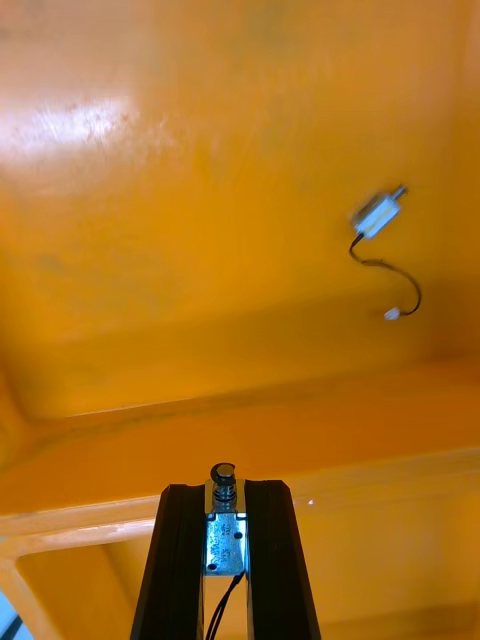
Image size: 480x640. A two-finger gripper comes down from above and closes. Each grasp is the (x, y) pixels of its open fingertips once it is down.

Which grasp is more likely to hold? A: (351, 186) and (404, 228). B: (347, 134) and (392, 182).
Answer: A

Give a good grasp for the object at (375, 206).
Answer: [[352, 190], [394, 234]]

